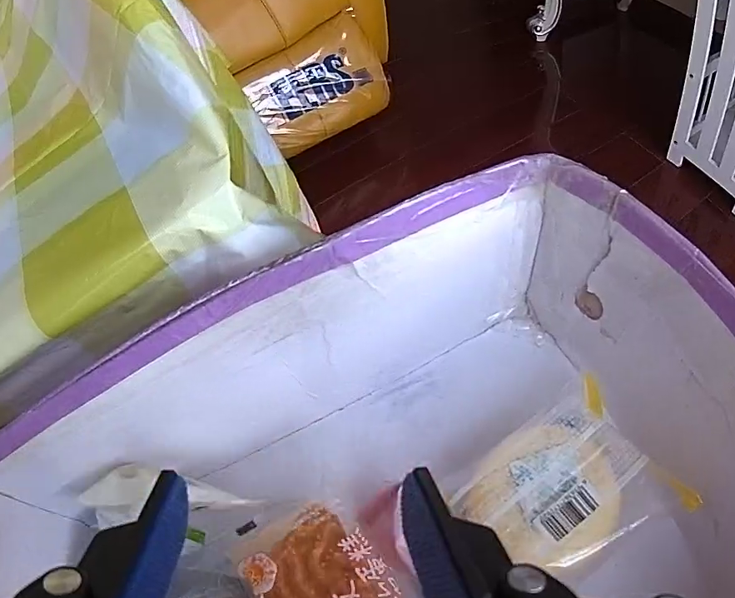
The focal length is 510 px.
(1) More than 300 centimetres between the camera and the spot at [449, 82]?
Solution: No.
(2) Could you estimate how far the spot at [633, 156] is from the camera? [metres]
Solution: Close to 0.987 metres.
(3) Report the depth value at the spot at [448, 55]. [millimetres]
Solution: About 1297 millimetres.
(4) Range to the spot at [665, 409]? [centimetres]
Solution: 20.0 centimetres or so.
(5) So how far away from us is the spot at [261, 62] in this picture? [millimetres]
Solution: It's roughly 902 millimetres from the lens.
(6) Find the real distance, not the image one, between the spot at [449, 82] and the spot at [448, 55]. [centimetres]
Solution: Somewhere around 14.7 centimetres.
